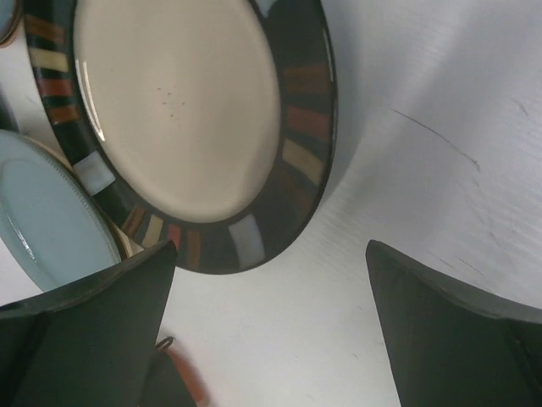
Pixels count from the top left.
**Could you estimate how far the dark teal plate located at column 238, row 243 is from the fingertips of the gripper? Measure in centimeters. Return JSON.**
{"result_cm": 6}

